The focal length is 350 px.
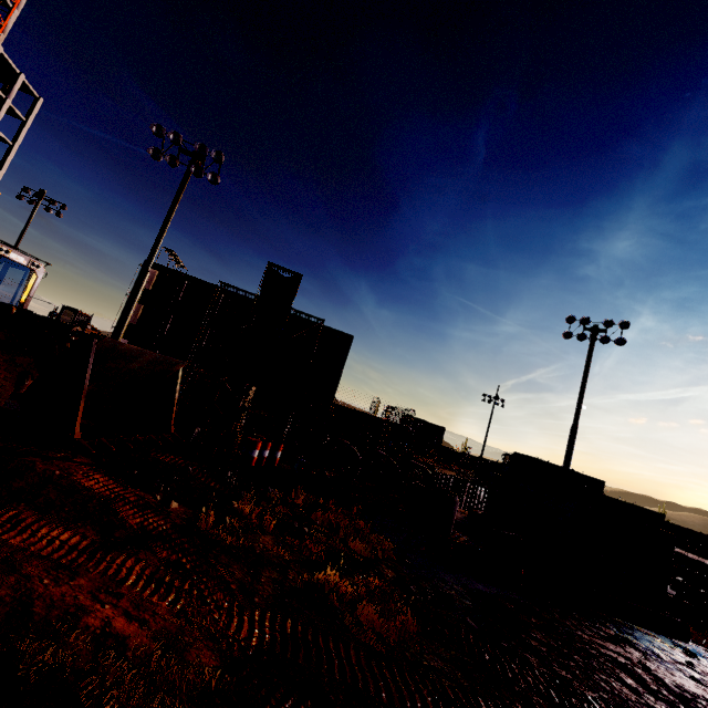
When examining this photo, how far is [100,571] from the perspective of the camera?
4566 mm

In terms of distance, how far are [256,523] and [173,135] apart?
1467cm

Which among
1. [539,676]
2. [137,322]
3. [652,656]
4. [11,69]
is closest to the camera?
[539,676]

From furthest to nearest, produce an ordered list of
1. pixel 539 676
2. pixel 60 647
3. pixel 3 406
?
pixel 3 406
pixel 539 676
pixel 60 647

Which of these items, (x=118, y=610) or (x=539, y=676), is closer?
(x=118, y=610)

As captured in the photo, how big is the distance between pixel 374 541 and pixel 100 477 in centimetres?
598

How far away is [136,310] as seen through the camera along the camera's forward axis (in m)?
39.7

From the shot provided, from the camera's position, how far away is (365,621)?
209 inches

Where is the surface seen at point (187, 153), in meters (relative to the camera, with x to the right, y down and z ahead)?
(-6.85, -8.26, 14.56)

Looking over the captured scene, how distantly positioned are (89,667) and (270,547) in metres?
3.80

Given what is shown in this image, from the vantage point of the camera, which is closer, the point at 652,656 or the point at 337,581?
the point at 337,581

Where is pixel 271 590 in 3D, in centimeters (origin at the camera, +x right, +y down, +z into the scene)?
(-125, 359, 539)

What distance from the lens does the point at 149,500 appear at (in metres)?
6.81

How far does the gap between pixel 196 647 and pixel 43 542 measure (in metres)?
2.68

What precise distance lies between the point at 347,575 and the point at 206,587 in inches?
110

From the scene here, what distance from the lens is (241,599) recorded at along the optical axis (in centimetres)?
494

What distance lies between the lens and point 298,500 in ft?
33.5

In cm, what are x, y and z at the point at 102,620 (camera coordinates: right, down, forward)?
(-255, 270, 359)

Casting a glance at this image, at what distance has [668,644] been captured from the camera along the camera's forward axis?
27.5 ft

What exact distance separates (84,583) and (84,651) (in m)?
1.24

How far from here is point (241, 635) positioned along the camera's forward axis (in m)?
4.21

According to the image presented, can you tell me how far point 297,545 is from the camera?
7254 mm

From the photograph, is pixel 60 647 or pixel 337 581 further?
pixel 337 581
